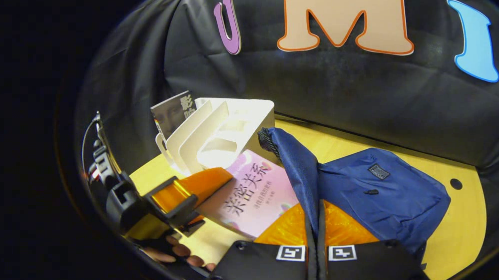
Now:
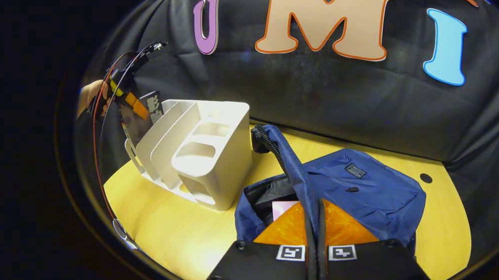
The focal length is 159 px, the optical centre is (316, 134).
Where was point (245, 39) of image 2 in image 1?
[268, 38]
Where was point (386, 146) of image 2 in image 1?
[418, 147]
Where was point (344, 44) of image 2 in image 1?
[368, 39]
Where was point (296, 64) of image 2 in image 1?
[320, 60]
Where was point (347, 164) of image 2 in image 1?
[371, 165]
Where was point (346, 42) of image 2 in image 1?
[369, 37]
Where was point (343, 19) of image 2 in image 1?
[362, 13]
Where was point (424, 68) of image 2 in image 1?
[456, 62]
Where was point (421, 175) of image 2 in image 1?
[452, 180]
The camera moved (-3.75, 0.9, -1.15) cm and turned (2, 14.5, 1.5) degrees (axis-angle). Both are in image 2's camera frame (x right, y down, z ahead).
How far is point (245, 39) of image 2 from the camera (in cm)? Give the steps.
Same point in image 1: (268, 38)
Lens distortion: too large to triangulate
Estimated depth ≈ 36.8 cm
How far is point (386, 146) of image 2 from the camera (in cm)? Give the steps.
Same point in image 1: (418, 147)
Lens distortion: too large to triangulate
Estimated depth ≈ 55.9 cm
